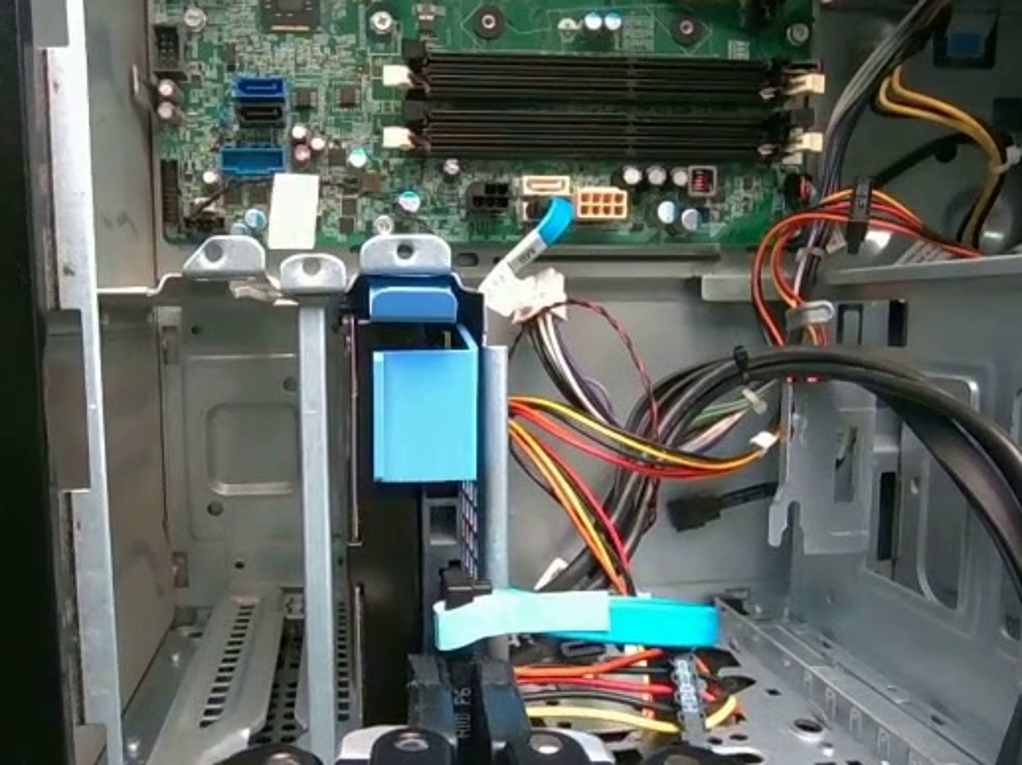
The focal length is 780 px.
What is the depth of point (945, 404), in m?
0.216
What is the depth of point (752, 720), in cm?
23.7
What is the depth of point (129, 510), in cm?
24.1
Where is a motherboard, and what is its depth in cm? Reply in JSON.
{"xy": [455, 66], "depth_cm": 27.5}
